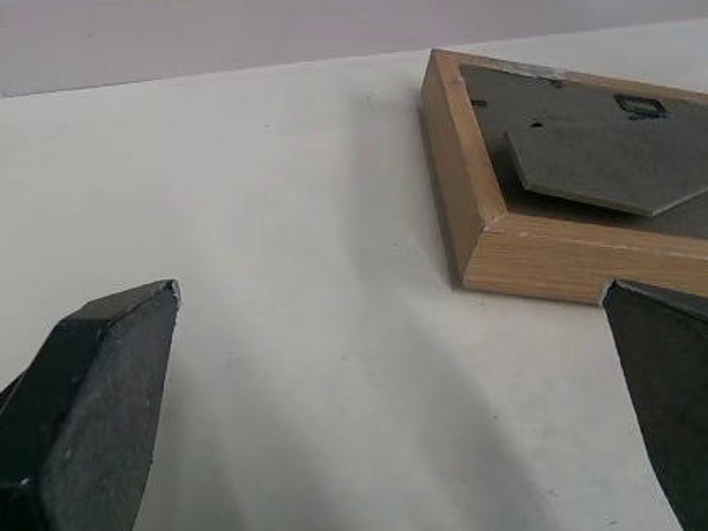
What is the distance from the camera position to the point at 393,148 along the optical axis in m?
0.22

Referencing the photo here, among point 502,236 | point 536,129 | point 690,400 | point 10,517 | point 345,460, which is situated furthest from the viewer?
point 536,129

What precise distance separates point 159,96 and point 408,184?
8.9 centimetres

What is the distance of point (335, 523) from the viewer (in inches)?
4.67

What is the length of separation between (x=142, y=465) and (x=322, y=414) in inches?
2.19

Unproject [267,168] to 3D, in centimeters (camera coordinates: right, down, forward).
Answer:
(-2.7, -3.0, 19.8)

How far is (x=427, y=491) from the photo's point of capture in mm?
128

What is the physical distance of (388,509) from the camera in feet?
0.40

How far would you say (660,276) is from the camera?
16.9 cm

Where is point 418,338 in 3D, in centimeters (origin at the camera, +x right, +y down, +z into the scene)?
(1.6, 1.8, 15.8)

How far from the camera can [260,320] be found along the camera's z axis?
0.15m

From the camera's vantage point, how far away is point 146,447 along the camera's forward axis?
8.8cm

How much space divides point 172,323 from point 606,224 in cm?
11.8

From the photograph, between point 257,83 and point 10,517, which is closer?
point 10,517

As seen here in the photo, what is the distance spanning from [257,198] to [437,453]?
0.294 ft

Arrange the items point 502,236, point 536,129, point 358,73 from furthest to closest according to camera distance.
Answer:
1. point 358,73
2. point 536,129
3. point 502,236

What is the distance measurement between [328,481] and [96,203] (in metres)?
0.10

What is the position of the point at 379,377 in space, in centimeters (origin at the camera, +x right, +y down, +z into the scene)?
(0.6, 2.6, 14.6)

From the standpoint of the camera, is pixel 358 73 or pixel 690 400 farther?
pixel 358 73

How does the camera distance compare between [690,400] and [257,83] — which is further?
[257,83]

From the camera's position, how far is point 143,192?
6.93 inches

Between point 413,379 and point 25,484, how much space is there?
102 mm

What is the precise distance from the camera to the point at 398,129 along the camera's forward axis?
0.23 m
